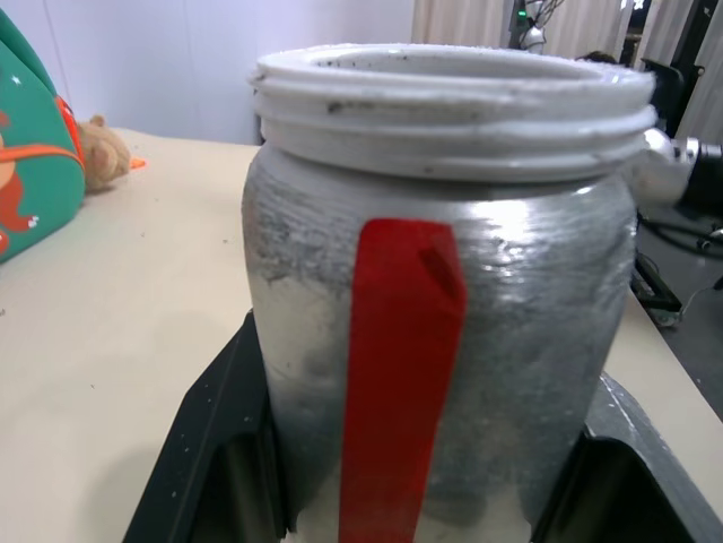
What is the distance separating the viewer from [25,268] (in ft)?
1.25

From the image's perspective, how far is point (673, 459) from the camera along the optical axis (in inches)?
2.35

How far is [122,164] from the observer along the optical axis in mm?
480

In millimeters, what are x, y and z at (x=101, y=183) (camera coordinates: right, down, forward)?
(-275, -94, 468)

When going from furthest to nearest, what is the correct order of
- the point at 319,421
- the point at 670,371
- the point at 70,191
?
the point at 70,191, the point at 670,371, the point at 319,421

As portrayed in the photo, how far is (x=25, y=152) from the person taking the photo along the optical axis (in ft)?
1.18

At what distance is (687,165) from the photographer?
331mm

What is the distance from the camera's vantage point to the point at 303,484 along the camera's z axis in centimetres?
6.3

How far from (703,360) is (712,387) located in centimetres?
3.1

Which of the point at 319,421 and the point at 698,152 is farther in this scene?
the point at 698,152

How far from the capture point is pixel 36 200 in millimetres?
374

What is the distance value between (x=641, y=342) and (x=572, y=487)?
32.1cm

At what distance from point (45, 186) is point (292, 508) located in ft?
1.39

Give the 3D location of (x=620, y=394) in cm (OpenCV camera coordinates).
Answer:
(4.0, 1.8, 6.7)

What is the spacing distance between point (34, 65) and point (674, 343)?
0.56 m

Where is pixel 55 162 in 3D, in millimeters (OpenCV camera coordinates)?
(-266, -97, 384)

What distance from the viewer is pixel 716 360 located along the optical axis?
318 millimetres

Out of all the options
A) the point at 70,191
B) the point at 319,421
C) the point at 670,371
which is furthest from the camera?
the point at 70,191

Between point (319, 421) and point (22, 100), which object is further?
point (22, 100)

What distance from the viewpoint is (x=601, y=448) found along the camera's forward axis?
60mm

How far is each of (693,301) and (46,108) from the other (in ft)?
1.93

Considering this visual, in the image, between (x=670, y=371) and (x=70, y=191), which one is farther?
(x=70, y=191)
